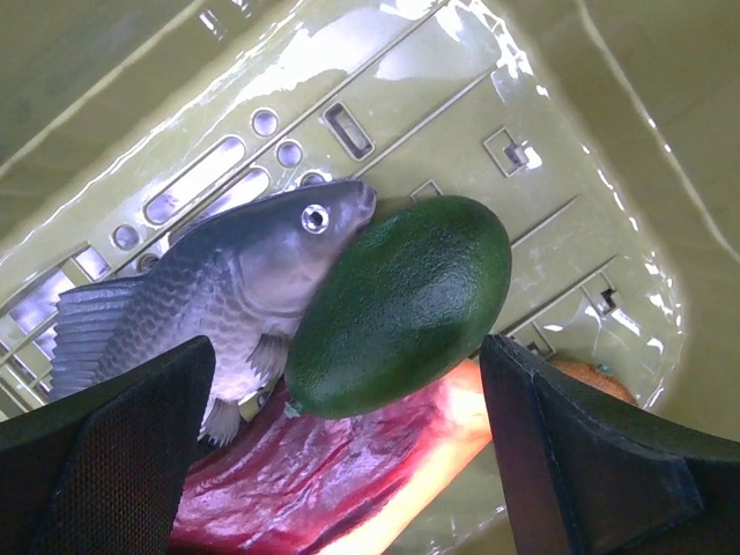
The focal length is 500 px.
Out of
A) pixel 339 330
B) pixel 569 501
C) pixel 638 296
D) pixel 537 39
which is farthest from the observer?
pixel 638 296

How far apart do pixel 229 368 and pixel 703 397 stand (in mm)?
196

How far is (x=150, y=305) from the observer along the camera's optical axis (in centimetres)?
17.7

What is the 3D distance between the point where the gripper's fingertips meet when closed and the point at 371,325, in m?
0.01

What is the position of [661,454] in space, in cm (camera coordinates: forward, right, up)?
(6.1, 3.6, -2.2)

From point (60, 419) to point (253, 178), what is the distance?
0.14m

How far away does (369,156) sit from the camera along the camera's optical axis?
209mm

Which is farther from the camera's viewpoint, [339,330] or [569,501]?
[339,330]

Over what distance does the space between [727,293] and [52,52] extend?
28.1 centimetres

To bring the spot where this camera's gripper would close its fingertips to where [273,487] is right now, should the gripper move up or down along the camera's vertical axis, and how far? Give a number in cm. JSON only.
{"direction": "down", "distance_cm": 6.5}

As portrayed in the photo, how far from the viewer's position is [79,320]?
18.5 cm

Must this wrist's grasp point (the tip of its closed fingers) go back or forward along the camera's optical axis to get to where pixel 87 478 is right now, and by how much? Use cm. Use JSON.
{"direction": "back", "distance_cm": 6.8}

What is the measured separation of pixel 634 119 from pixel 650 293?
8.3cm

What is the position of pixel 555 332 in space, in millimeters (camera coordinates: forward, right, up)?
(223, 83, -24)

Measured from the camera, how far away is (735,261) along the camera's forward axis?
0.578 feet

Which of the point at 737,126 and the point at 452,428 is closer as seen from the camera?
the point at 737,126

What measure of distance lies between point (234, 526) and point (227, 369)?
7.1 centimetres

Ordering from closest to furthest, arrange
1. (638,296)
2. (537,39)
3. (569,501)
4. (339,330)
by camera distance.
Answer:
(569,501) → (339,330) → (537,39) → (638,296)

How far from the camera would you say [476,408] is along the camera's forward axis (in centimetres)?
19.8

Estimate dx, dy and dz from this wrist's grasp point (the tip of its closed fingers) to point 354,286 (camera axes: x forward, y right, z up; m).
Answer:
(0.014, 0.002, 0.018)

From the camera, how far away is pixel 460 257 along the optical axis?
164 mm

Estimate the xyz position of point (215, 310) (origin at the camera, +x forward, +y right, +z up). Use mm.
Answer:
(173, -53, -11)

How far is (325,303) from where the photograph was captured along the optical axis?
165 mm

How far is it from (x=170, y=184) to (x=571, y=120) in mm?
168

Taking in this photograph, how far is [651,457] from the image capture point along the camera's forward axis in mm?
62

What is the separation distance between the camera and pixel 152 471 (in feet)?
0.34
